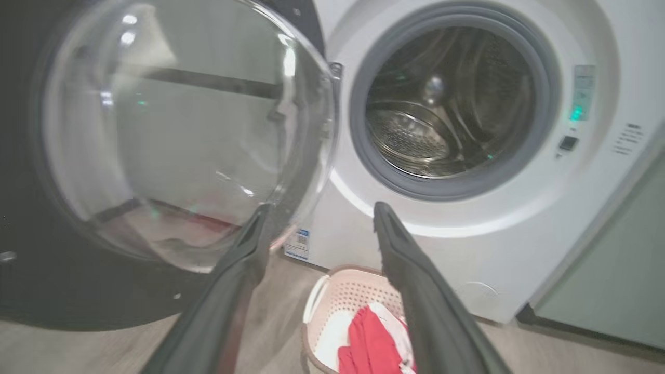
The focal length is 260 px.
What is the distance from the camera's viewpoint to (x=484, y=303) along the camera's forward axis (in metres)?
0.605

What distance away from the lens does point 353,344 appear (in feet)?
1.707

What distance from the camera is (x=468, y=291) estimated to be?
1.973 feet

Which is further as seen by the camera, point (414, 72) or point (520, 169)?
point (414, 72)

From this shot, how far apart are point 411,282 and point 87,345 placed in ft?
2.623

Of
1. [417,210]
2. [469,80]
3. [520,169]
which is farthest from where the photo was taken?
[469,80]

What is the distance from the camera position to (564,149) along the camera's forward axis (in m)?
0.409

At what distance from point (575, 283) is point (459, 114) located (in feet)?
1.661

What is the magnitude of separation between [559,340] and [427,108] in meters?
0.718

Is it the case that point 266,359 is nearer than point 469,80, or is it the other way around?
point 266,359

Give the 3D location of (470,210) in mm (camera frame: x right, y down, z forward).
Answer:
(286, 63, 518)

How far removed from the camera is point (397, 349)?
1.610 feet

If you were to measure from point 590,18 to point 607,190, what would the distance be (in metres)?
0.271

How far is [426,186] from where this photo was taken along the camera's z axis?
1.740ft

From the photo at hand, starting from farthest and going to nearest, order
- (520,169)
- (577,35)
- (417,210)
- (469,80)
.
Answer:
(469,80), (417,210), (520,169), (577,35)

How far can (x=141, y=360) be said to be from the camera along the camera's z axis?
20.34 inches

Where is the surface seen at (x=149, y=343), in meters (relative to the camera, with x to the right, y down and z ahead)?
(-0.402, 0.365, 0.550)

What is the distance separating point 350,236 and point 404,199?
6.61 inches

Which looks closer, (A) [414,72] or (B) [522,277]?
(B) [522,277]

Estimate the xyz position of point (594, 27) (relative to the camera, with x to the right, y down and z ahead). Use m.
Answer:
(0.356, -0.206, 0.321)

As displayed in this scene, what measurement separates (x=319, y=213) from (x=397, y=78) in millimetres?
484

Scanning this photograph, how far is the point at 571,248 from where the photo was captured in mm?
470

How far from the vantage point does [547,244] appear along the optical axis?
480 millimetres
